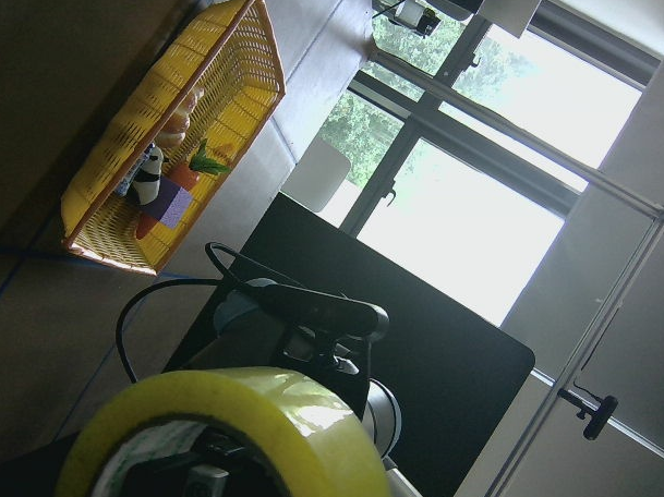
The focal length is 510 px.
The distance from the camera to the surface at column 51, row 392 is 89.1 centimeters.
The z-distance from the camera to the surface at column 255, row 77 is 85.4 centimeters.
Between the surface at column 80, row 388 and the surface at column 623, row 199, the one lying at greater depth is the surface at column 623, row 199.
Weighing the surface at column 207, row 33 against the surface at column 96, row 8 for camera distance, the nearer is the surface at column 96, row 8.
